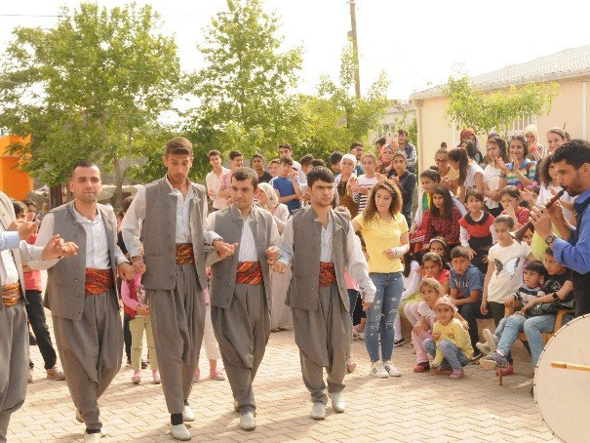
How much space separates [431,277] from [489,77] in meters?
22.4

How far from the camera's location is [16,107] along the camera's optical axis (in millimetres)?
47634

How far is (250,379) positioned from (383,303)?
2.28 m

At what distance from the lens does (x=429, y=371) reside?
9.20 meters

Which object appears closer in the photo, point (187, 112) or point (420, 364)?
point (420, 364)

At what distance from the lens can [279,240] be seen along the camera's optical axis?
764 cm

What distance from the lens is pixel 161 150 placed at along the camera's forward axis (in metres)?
36.0

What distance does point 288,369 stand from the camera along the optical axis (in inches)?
385

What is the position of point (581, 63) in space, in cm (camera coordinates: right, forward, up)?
(898, 2672, 493)

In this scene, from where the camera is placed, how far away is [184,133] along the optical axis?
1251 inches

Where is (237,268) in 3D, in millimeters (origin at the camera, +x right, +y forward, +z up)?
(-498, 7376, -411)

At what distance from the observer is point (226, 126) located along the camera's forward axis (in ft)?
95.6

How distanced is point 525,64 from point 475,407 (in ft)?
85.8

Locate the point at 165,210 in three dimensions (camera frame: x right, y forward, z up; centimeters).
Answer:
(-108, 710, 9)

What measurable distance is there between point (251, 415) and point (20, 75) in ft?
147

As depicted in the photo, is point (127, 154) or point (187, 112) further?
point (127, 154)

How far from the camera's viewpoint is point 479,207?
10.2 meters

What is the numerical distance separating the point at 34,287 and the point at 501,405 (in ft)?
18.0

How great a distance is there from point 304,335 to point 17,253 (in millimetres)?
2605

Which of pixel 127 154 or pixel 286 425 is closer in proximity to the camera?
pixel 286 425

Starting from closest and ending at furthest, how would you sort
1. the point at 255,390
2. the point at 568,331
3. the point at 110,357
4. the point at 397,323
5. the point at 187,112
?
the point at 568,331
the point at 110,357
the point at 255,390
the point at 397,323
the point at 187,112

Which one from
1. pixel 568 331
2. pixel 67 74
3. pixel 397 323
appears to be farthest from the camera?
pixel 67 74

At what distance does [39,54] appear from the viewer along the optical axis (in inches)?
1888
